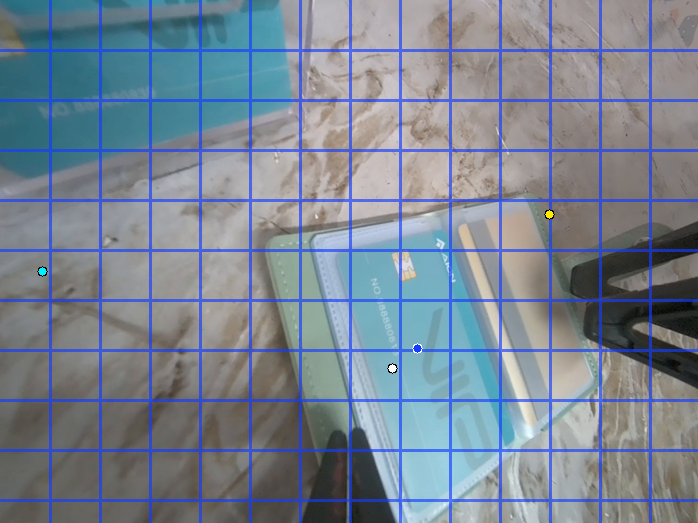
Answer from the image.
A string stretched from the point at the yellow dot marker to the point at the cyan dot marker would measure 23.6 cm.
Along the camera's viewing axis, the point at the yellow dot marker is 19.4 cm out.
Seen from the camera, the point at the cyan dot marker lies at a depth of 8.4 cm.
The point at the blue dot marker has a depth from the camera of 11.4 cm.
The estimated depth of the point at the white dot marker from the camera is 10.8 cm.
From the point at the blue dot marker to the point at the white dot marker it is 1.3 cm.
